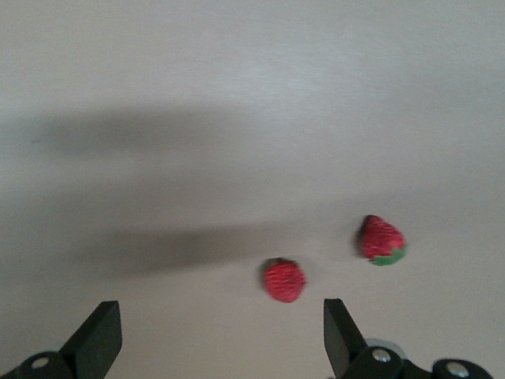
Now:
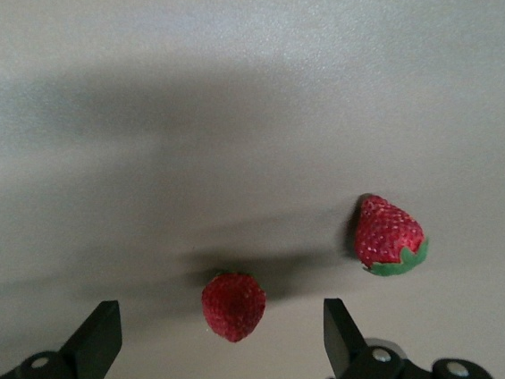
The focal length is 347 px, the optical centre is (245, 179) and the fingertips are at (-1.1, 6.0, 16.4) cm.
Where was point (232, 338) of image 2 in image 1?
[287, 300]
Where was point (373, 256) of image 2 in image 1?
[374, 252]
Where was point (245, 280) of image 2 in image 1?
[294, 265]
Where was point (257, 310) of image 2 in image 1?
[301, 284]
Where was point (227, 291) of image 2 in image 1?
[285, 271]
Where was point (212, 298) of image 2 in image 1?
[274, 275]
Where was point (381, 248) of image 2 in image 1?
[378, 246]
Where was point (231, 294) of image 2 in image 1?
[287, 273]
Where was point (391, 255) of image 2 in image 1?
[385, 251]
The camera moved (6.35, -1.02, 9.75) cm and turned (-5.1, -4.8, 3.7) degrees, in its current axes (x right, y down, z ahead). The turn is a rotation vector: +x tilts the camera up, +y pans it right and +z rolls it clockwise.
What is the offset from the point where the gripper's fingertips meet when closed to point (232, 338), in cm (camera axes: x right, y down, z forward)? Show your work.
In image 1: (287, 300)
Lens distortion: small
Without the rotation = (287, 300) rotated by (5.1, 4.8, -3.7) degrees = (322, 264)
Parallax in x = 322 - 232 = 90 px
Pixels from centre = 322 - 245 = 77 px
Depth = (focal length * move right - pixels from centre * move ahead) / parallax = (347 * 6.35 - 77 * 9.75) / 90 = (2203.45 - 750.75) / 90 = 1452.7 / 90 = 16.1 cm
Right of the camera = (x - centre x) * depth / focal length = (232 - 245) * 16.1 / 347 = -0.6 cm
Down from the camera = (y - centre y) * depth / focal length = (338 - 179) * 16.1 / 347 = 7.4 cm
Offset = (right, down, depth) - fingertips = (-0.6, 7.4, 16.1) - (-1.1, 6.0, 16.4) = (0.5, 1.4, -0.3) cm
If I closed now, would that point be between the fingertips? maybe
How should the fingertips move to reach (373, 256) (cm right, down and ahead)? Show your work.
In image 1: (374, 252)
Lens distortion: small
Without the rotation = (374, 252) rotated by (5.1, 4.8, -3.7) degrees = (410, 213)
Parallax in y = 213 - 256 = -43 px
Pixels from centre = 213 - 179 = 34 px
Depth = (focal length * move down - pixels from centre * move ahead) / parallax = (347 * (-1.02) - 34 * 9.75) / (-43) = (-353.94 - 331.5) / (-43) = -685.44 / (-43) = 15.9 cm
Right of the camera = (x - centre x) * depth / focal length = (373 - 245) * 15.9 / 347 = 5.9 cm
Down from the camera = (y - centre y) * depth / focal length = (256 - 179) * 15.9 / 347 = 3.5 cm
Offset = (right, down, depth) - fingertips = (5.9, 3.5, 15.9) - (-1.1, 6.0, 16.4) = (7.0, -2.5, -0.5) cm
If I closed now, would that point be between the fingertips? no
